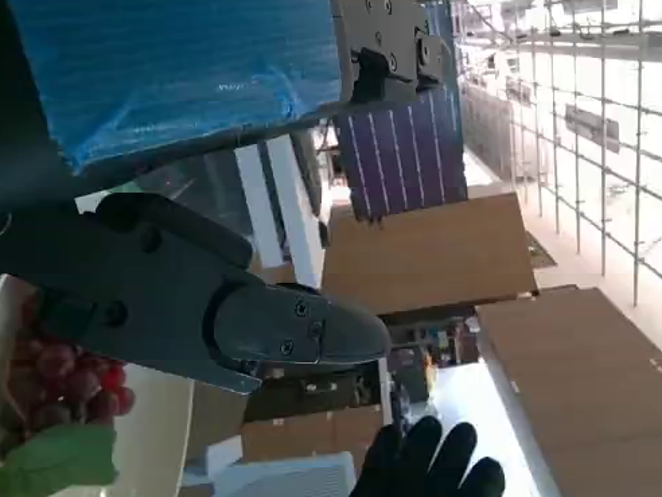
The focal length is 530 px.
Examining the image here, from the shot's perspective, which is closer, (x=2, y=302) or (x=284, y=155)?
(x=2, y=302)

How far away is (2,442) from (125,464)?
13.9 centimetres

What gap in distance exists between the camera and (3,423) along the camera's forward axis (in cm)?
30.5

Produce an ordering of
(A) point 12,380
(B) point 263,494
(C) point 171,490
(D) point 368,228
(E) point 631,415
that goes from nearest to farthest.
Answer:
1. (A) point 12,380
2. (C) point 171,490
3. (B) point 263,494
4. (E) point 631,415
5. (D) point 368,228

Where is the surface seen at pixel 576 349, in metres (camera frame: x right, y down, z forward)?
(1.412, 0.580, 2.969)

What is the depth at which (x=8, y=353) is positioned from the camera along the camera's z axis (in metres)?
0.318

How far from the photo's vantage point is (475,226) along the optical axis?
4583 mm

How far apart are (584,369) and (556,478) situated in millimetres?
807

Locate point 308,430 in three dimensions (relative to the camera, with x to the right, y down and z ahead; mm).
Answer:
(-114, 958, 2818)

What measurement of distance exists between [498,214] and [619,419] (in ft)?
8.066

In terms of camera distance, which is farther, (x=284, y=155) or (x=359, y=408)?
(x=359, y=408)

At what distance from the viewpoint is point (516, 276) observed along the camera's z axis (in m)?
4.303

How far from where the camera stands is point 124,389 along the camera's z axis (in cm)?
34.7

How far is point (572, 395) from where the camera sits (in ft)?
8.615

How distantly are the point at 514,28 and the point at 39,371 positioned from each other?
5.191 meters

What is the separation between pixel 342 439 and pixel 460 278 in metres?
2.071

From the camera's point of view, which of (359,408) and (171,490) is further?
(359,408)

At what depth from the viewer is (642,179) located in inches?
142.46

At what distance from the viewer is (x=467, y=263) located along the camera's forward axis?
174.37 inches

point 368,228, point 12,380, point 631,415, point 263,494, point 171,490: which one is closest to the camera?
point 12,380

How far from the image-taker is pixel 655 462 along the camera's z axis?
7.091 ft

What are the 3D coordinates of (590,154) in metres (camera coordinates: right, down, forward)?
(2.168, -0.788, 4.274)

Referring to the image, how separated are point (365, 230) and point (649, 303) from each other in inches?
90.71
